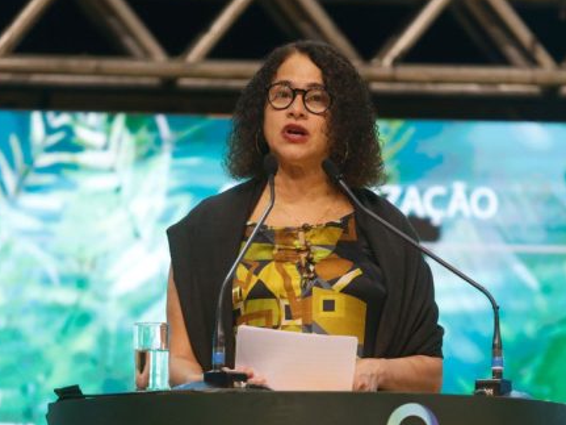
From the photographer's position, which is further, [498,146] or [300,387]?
[498,146]

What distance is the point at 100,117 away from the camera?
12129mm

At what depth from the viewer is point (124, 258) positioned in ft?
39.5

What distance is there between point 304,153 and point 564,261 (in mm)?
6379

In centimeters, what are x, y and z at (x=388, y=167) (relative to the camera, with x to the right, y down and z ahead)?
(42, -18, 1213)

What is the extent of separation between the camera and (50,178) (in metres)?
12.1

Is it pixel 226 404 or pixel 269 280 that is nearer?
pixel 226 404

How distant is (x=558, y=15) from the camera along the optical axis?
13.0 m

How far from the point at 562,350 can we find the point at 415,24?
4.64ft

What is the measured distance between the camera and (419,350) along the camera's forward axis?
5.79 meters

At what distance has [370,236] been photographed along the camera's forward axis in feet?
19.4

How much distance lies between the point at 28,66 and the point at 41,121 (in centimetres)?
45

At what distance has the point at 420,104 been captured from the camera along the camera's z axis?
42.4ft

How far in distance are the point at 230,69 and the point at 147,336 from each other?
6.43m

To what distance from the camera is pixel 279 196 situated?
5969 mm

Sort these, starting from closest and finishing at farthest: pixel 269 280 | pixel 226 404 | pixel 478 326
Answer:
pixel 226 404 → pixel 269 280 → pixel 478 326

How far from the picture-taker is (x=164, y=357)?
544cm

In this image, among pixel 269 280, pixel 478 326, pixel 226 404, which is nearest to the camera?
pixel 226 404

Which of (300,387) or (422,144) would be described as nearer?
(300,387)

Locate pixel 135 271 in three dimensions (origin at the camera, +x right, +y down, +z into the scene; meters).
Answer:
(-0.58, 0.23, 12.01)

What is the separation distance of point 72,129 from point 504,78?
5.68ft

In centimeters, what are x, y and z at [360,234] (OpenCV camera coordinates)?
(15, 4, 595)

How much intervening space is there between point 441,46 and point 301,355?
842 centimetres
